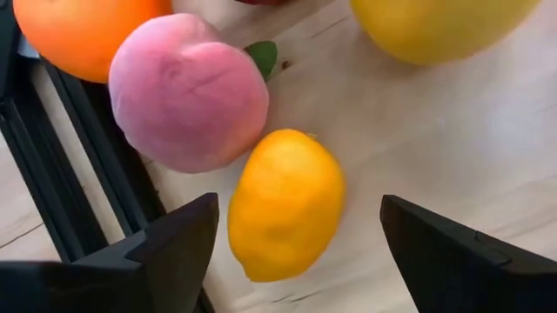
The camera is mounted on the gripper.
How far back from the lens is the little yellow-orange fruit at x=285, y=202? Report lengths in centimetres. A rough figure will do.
13 cm

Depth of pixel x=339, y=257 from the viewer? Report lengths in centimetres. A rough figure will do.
17 cm

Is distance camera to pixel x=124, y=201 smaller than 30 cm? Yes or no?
yes

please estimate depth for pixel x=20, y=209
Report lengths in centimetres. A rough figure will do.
21 cm

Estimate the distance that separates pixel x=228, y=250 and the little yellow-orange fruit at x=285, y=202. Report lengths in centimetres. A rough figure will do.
7 cm

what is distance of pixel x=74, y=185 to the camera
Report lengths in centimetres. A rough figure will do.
19 cm

